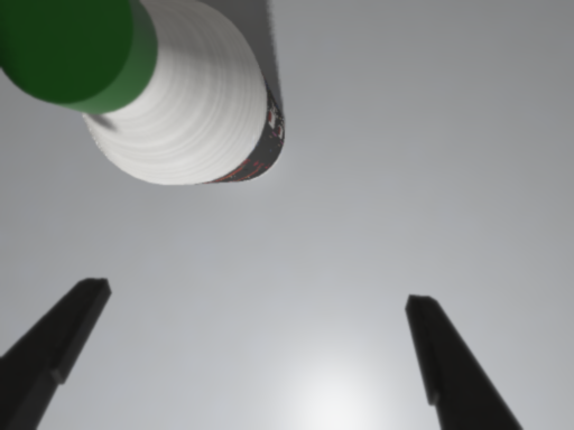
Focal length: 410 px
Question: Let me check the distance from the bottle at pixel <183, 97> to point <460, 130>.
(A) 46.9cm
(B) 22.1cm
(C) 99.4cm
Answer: B

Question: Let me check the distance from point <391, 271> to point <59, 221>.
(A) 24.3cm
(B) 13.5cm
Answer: A

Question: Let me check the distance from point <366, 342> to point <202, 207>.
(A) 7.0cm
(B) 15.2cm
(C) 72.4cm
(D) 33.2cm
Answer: B

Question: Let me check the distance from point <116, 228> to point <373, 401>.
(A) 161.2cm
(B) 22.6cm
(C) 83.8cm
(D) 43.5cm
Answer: B

